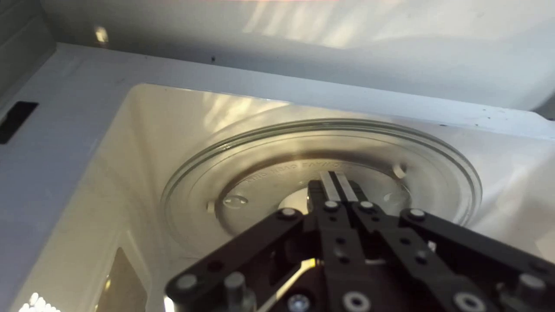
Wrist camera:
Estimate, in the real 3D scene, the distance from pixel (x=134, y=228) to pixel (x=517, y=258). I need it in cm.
20.5 cm.
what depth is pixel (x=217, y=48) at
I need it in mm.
198 mm.
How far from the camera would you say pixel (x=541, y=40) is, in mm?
192 mm.
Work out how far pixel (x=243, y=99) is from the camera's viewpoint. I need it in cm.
17.7 cm.
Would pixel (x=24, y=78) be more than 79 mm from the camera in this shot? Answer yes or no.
Yes.
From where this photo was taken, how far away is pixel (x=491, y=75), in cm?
21.1 cm.
